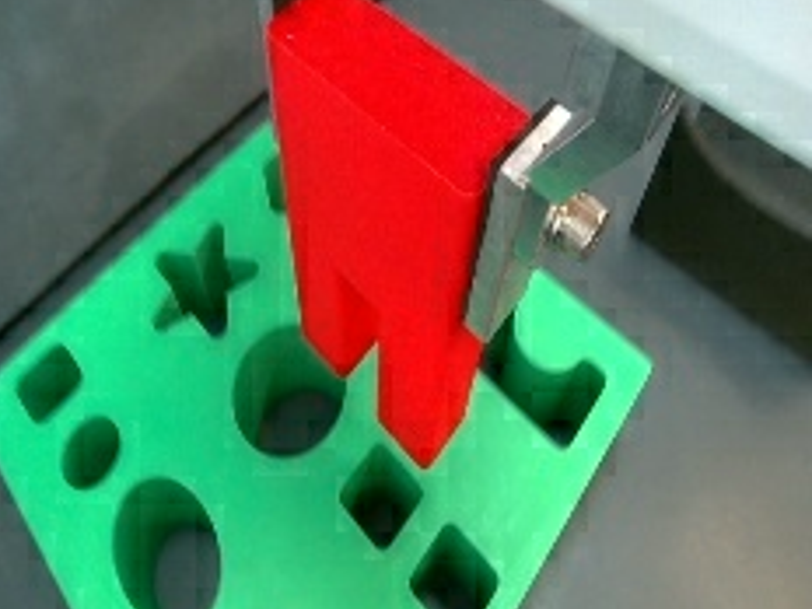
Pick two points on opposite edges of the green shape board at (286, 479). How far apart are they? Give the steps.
True size ≈ 24.2 cm
Edge pixels: (35, 338), (513, 608)
Apparent size = √((513 - 35)² + (608 - 338)²) = 549 px
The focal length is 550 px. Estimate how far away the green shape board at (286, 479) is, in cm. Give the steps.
Distance = focal length · true size / apparent size = 550 · 24.2 / 549 = 24.2 cm
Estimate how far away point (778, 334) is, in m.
0.30
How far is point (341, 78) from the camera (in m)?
0.12
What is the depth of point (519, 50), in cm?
42.8
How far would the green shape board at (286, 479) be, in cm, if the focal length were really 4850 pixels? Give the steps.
Distance = focal length · true size / apparent size = 4850 · 24.2 / 549 = 213.8 cm
